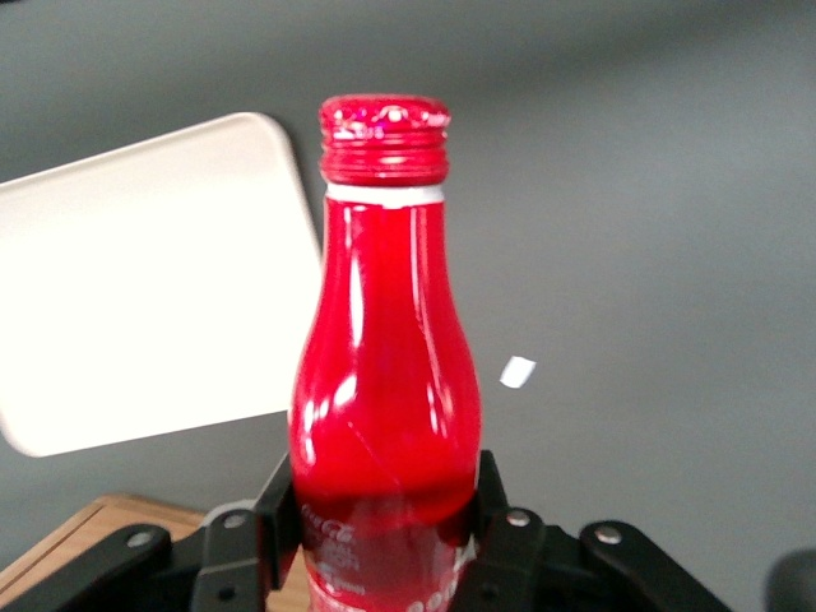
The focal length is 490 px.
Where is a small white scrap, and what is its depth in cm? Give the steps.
Location: (517, 370)
Opposite edges: (507, 386), (526, 359)
Apparent span = sqrt((526 - 507)**2 + (386 - 359)**2) = 33 px
Real span ~ 3.0 cm
Depth = focal length * real span / apparent span = 490 * 3.0 / 33 = 44.5 cm
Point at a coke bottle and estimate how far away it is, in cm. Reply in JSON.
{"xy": [385, 358], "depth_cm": 10.8}
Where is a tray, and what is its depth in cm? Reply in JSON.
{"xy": [142, 282], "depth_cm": 45.4}
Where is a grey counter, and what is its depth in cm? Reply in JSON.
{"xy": [638, 191], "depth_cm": 40.0}
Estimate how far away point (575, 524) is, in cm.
46.9
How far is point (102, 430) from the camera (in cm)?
49.4
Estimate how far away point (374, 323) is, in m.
0.108
